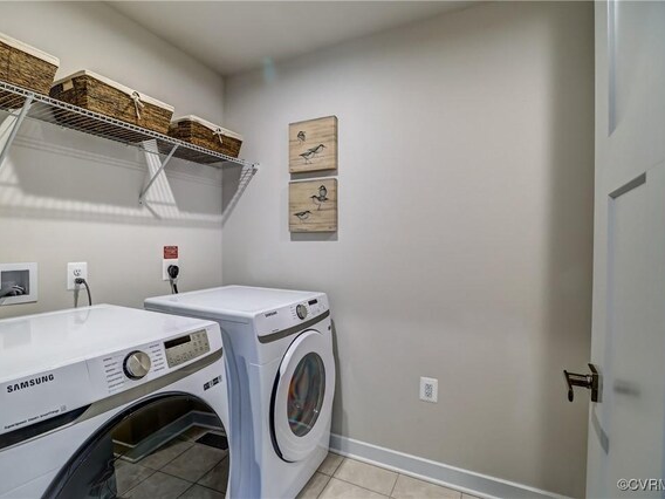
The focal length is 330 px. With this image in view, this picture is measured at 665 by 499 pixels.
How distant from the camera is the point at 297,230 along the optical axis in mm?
2021

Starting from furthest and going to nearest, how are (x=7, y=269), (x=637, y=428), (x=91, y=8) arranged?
1. (x=91, y=8)
2. (x=7, y=269)
3. (x=637, y=428)

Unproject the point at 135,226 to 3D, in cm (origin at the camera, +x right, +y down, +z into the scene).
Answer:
(-104, -12, 170)

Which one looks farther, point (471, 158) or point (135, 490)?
point (471, 158)

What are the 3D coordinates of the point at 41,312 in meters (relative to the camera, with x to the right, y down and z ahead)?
(-1.20, 0.26, 1.30)

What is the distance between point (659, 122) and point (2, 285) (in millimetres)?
1904

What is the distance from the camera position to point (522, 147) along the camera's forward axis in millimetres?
1576

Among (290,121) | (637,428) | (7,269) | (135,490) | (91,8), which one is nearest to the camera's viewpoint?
(637,428)

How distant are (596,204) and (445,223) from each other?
0.79 meters

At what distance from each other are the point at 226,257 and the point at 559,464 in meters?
2.11

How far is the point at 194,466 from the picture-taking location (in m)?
0.97

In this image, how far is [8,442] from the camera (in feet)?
1.90

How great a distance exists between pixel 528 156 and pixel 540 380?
1.02 meters

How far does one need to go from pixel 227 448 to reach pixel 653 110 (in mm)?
1333

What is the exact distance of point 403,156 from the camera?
70.9 inches

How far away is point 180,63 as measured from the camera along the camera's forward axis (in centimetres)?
194

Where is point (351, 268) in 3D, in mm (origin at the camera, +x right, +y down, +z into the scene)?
(106, 111, 1917)

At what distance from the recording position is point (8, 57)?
39.5 inches

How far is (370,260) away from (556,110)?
1089 mm

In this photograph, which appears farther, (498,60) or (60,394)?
(498,60)

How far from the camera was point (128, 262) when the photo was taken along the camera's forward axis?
166 cm

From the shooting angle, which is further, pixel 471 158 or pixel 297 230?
pixel 297 230

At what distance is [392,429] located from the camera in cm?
184
